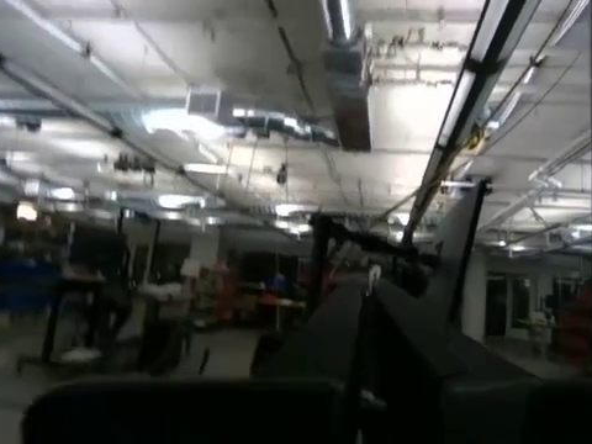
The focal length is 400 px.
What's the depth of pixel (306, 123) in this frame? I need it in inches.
Maybe 157 inches.
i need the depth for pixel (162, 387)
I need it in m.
I'd say 0.04 meters.
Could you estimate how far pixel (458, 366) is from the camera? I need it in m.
The depth is 0.06 meters.
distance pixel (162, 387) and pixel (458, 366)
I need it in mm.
I'd say 43 millimeters.
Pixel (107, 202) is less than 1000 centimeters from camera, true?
Yep.
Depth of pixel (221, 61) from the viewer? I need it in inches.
Around 132 inches.
